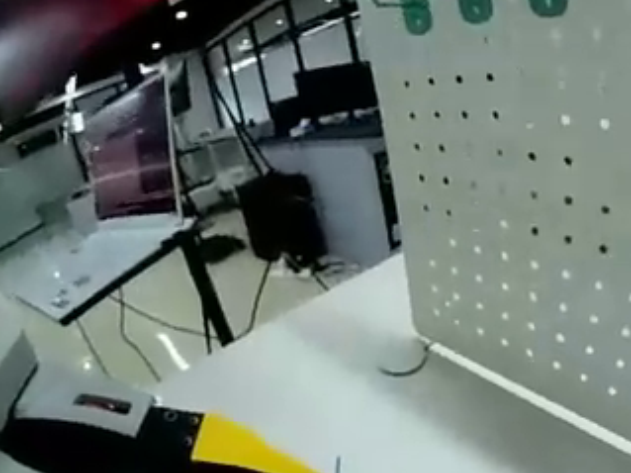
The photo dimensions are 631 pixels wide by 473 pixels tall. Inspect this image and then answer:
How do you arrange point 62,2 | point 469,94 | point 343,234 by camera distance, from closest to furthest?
point 469,94 → point 62,2 → point 343,234

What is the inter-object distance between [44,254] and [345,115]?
14.064ft

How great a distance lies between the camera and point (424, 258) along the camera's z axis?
0.365 m

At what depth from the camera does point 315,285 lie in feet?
7.838

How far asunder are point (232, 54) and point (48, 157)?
2.957 metres

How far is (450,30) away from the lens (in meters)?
0.252

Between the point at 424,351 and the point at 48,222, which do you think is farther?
the point at 48,222

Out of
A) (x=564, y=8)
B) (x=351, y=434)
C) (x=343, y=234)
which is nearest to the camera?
(x=564, y=8)

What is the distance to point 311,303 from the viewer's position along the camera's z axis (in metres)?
0.547

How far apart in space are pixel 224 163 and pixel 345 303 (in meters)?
4.643

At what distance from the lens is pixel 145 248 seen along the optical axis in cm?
59.8

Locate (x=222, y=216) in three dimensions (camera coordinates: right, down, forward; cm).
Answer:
(-95.4, -21.9, 425.4)

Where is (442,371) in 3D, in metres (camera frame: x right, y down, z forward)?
(0.119, 0.124, 0.366)

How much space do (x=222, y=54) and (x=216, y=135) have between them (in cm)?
147.3

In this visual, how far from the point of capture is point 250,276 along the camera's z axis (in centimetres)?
274.6

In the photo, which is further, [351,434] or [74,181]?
[74,181]

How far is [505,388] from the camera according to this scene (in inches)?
12.66

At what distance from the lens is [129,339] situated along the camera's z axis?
232.4 centimetres

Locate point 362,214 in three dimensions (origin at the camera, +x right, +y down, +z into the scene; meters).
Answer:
(0.261, -0.123, 2.311)

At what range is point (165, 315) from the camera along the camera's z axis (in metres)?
2.492

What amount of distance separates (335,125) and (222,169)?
2.478m

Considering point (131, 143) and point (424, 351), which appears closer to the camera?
point (424, 351)

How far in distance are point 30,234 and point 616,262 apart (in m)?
6.361
